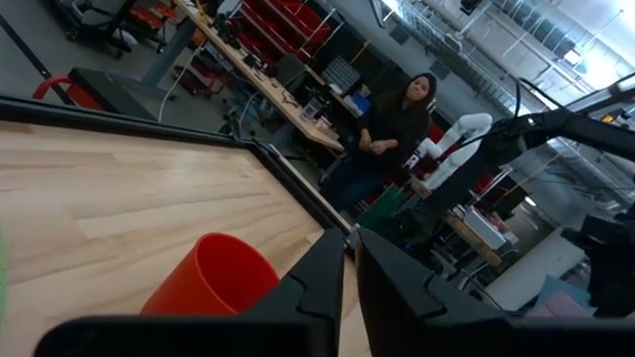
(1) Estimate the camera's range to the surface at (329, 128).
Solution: 258.0 cm
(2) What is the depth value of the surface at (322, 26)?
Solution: 461.4 cm
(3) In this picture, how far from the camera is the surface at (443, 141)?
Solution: 242.2 cm
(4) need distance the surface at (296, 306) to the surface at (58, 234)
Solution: 31.8 cm
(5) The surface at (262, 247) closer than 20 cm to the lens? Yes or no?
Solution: no
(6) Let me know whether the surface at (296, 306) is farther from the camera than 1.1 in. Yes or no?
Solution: yes
